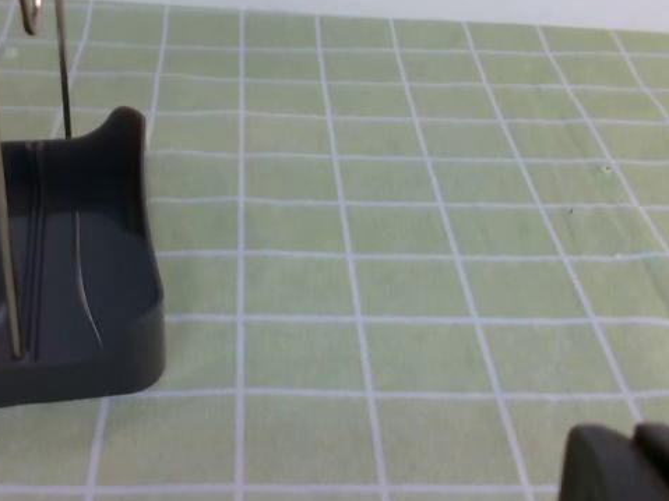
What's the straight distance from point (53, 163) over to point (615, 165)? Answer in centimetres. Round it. 32 centimetres.
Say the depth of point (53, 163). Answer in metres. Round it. 0.43 metres.
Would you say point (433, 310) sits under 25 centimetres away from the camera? No.
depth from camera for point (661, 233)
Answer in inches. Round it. 18 inches.
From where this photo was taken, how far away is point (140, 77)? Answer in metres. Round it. 0.54 metres.
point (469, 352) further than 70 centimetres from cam No.
